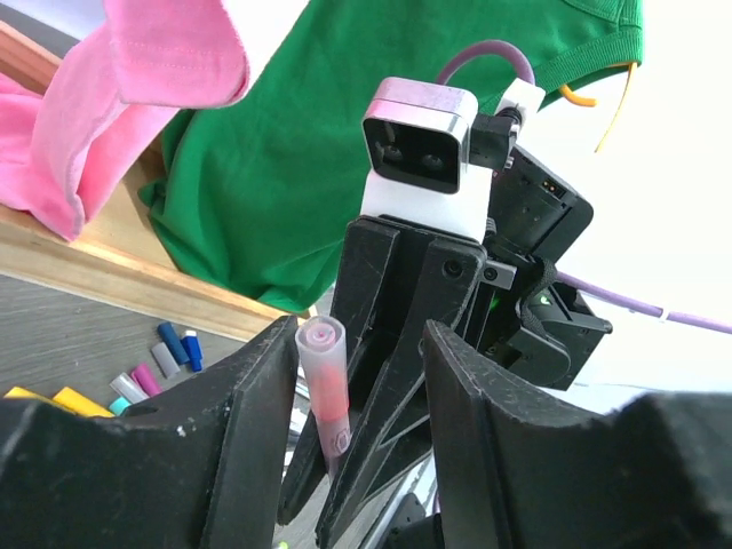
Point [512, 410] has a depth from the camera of 73 mm.
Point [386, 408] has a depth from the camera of 170 mm.
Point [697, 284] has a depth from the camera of 652 mm.
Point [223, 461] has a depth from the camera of 70 mm.
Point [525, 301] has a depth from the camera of 259 mm.
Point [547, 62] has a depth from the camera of 350 mm.
